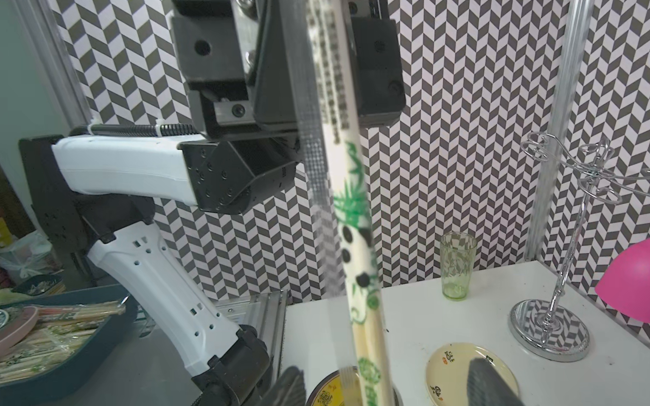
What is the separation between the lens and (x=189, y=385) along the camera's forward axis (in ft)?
1.778

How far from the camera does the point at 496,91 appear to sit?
0.623 m

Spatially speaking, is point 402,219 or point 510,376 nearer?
point 510,376

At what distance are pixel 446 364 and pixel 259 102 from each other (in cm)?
55.3

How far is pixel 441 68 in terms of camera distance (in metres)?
0.599

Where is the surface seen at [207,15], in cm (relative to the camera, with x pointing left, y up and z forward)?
(5.0, 7.7, 13.7)

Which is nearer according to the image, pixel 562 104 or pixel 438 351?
pixel 438 351

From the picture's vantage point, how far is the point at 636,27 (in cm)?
45.1

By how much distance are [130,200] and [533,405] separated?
65.0cm

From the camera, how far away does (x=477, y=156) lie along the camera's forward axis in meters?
0.675

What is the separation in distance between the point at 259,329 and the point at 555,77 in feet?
2.847

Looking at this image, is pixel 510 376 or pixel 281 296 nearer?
pixel 510 376

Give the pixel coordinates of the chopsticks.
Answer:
[369,345]

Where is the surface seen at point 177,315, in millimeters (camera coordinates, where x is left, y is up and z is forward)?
(180, -131, 380)

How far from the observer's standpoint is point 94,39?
1.860 feet

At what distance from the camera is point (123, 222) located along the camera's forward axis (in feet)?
1.217

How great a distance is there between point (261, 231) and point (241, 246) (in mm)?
62

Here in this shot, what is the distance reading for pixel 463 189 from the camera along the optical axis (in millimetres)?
704
